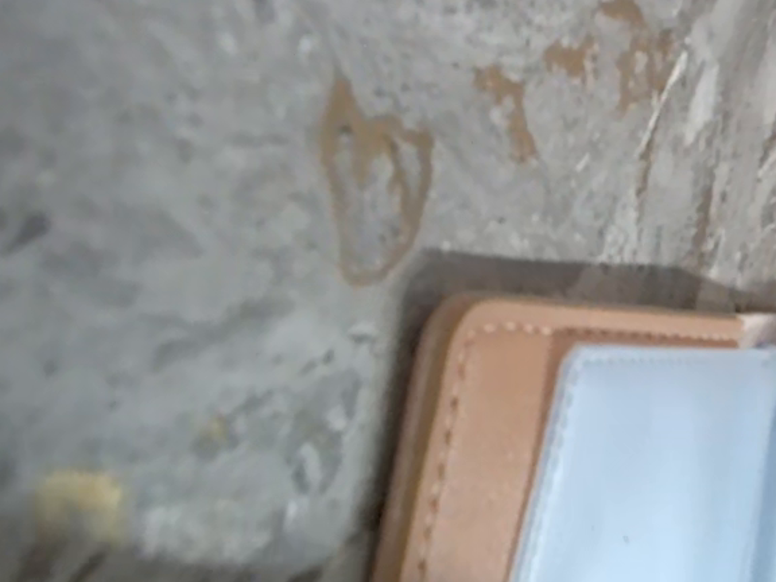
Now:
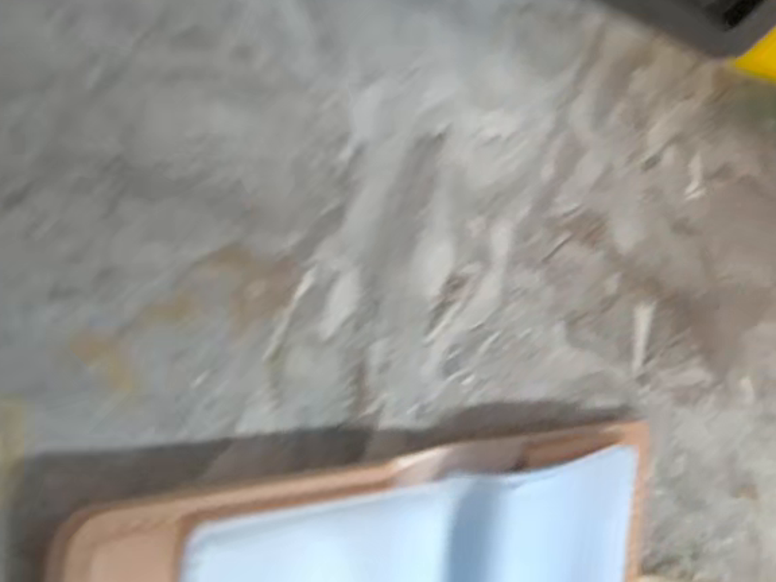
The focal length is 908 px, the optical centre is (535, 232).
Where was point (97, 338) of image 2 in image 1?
[506, 75]
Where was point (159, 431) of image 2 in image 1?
[546, 218]
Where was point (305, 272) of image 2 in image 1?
[679, 55]
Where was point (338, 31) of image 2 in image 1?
out of view
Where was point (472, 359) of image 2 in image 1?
out of view
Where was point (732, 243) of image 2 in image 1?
out of view
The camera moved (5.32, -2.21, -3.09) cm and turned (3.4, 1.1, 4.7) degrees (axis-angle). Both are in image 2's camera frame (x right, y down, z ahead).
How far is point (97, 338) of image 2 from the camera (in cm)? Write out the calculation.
Match in image 1: (506, 75)
Lens distortion: small, but non-square pixels can throw off triangulation
Depth ≈ 12.2 cm
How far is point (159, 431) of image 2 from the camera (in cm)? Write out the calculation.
Match in image 1: (546, 218)
Lens distortion: small, but non-square pixels can throw off triangulation
Depth ≈ 13.0 cm
